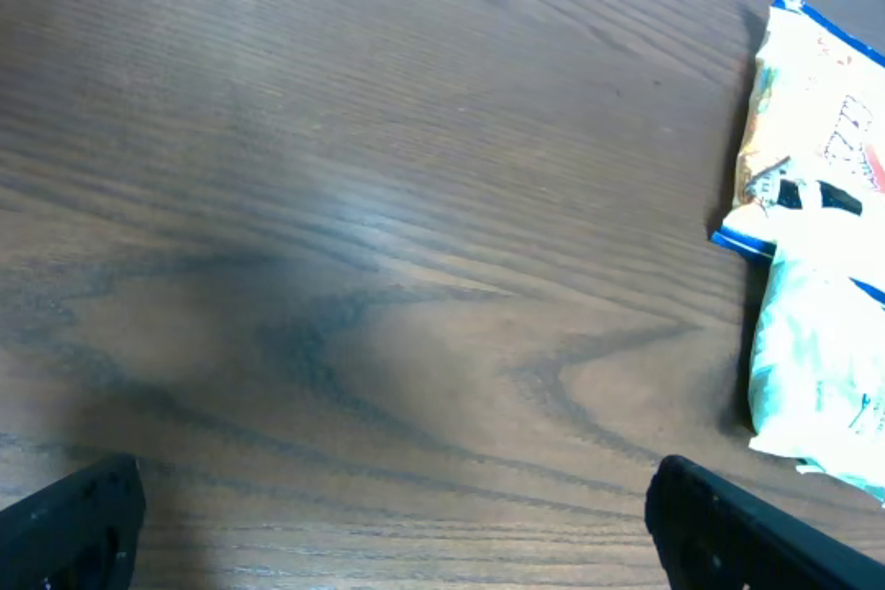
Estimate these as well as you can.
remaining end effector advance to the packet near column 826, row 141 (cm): 26.7
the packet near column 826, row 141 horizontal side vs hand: right
